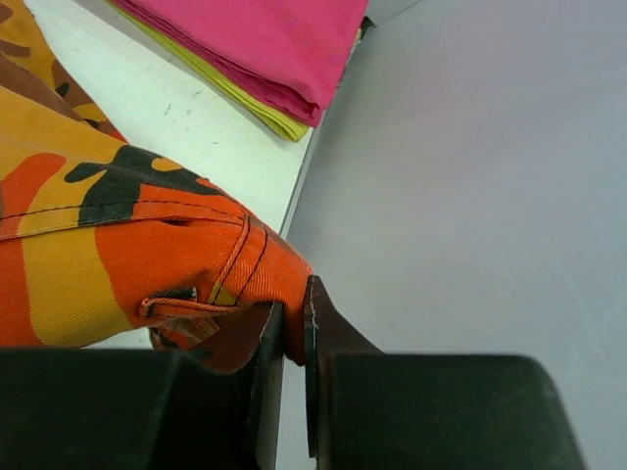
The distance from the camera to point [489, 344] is 31 cm.
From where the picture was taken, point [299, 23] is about 45 cm away.
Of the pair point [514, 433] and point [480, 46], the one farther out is point [480, 46].
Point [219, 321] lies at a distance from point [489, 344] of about 27 cm.
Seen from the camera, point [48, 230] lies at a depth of 10 cm.
